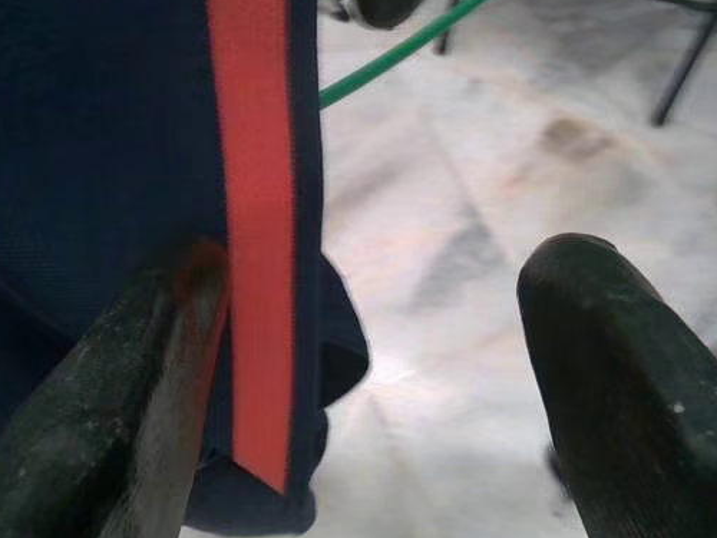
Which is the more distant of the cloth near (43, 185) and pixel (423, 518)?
pixel (423, 518)
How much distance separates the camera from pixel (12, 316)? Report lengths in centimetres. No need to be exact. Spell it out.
eleven centimetres
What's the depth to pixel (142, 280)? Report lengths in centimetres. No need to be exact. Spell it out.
eight centimetres
